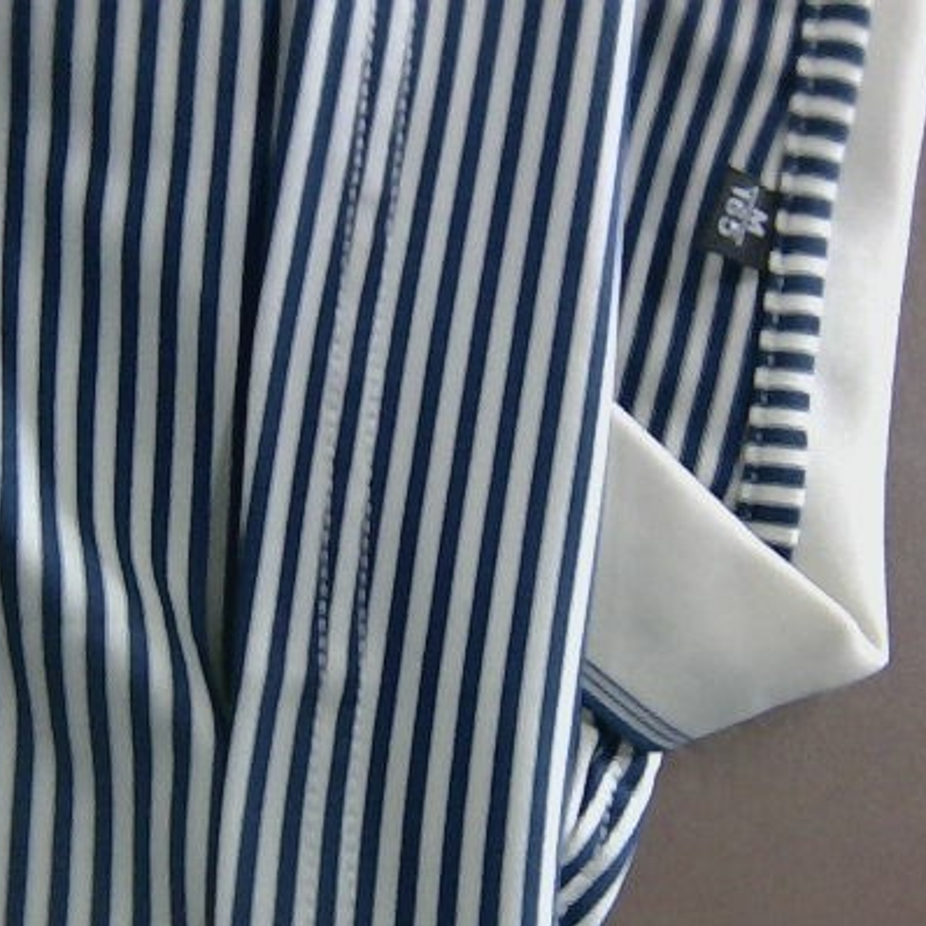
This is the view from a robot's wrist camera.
Work out how far the small dark label is from the camera's viewpoint. Round it.
=> The small dark label sits about 7 in away.
How about the small dark label, does it exceed 1 in across?
=> No.
